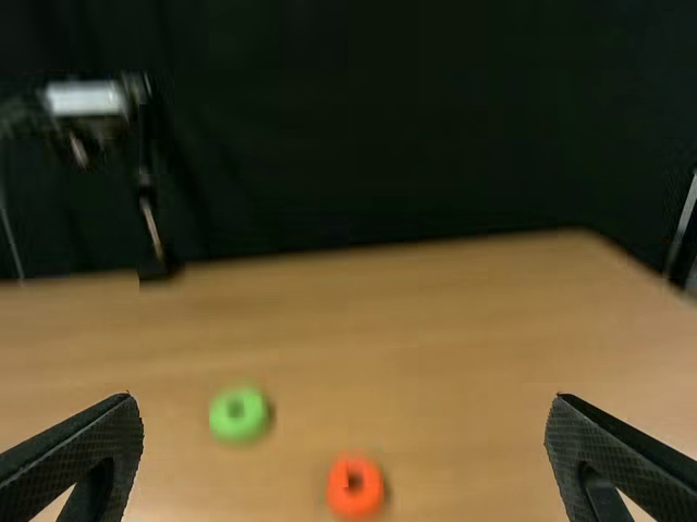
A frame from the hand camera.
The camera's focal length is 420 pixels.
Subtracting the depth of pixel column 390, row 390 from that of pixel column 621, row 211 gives 13.8 in.
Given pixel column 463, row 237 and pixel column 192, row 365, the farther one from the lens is pixel column 463, row 237.
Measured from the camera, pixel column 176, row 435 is 15.3 in away.
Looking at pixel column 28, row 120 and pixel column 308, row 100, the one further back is pixel column 308, row 100.
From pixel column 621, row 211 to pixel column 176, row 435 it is 32.0 in.
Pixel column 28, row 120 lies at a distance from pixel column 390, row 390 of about 19.8 in.
